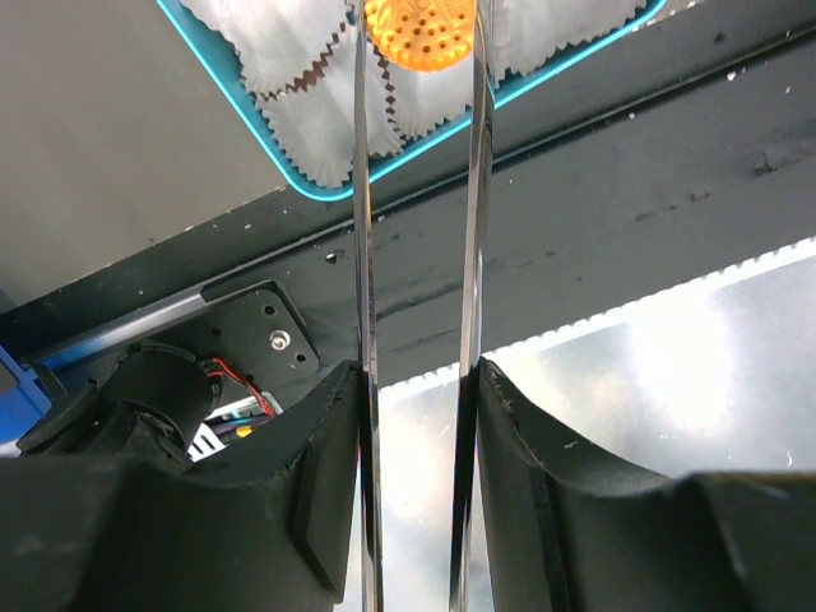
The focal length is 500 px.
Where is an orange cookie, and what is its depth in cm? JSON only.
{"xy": [423, 35], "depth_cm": 16.9}
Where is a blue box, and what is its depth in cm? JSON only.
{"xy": [208, 45], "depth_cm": 20.8}
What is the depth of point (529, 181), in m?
0.286
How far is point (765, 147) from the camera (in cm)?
27.7
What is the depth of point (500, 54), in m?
0.230
